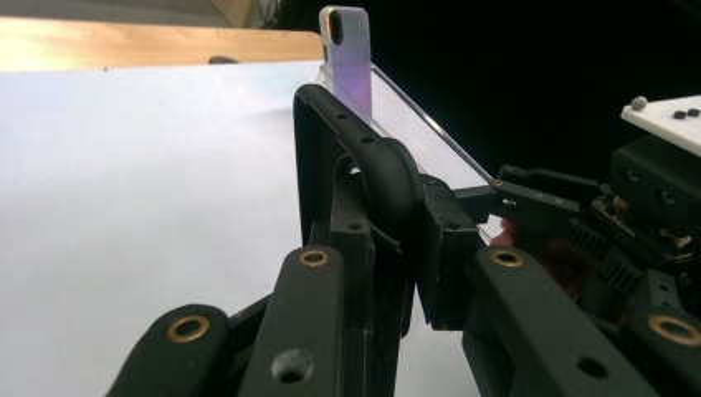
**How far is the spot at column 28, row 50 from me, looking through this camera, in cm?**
The camera is 32.2 centimetres from the spot at column 28, row 50.

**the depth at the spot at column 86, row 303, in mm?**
About 204 millimetres.

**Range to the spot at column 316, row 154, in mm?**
166 millimetres from the camera.

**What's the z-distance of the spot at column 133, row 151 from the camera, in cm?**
The camera is 28.2 centimetres from the spot at column 133, row 151.

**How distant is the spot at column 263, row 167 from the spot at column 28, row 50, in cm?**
Estimated: 23.3 centimetres.

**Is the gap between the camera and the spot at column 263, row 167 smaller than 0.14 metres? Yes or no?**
No

